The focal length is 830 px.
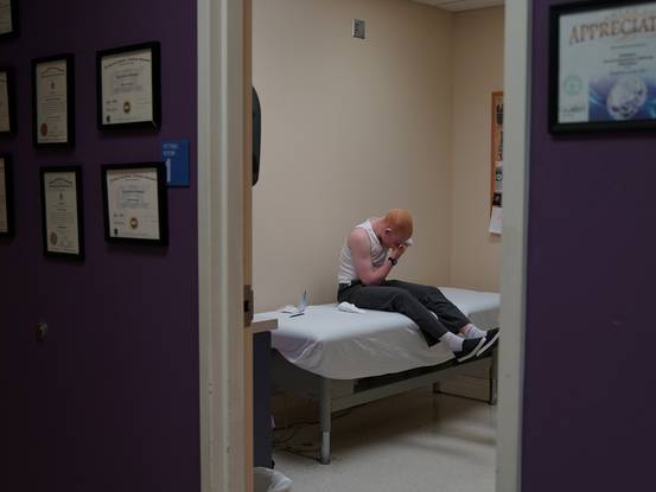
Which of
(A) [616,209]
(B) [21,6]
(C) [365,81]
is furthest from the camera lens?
(C) [365,81]

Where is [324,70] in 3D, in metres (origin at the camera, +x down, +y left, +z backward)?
(-1.04, 0.02, -4.93)

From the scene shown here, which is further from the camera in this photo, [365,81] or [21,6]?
[365,81]

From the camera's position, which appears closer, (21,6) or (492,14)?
(21,6)

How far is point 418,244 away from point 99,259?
3530 millimetres

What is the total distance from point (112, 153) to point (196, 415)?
79 centimetres

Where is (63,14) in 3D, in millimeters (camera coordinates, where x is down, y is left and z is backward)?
(-707, 808, -2559)

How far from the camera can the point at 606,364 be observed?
1.46 metres

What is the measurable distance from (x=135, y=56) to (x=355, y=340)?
7.22ft

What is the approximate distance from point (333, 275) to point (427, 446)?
1203mm

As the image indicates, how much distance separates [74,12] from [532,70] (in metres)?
1.57

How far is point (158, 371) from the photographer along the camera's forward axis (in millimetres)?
2324

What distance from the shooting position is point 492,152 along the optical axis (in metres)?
5.77

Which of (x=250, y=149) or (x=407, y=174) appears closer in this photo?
(x=250, y=149)

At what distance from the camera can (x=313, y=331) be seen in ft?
13.3

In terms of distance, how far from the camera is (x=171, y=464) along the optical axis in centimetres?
230

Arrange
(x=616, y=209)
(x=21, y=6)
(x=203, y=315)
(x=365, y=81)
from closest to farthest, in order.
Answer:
(x=616, y=209), (x=203, y=315), (x=21, y=6), (x=365, y=81)

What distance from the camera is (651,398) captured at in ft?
4.62

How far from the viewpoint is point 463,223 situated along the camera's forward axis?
598cm

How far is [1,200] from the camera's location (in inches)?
111

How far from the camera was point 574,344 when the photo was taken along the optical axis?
1493mm

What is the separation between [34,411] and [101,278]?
605 mm

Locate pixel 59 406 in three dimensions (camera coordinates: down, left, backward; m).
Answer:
(0.51, 0.85, -2.66)
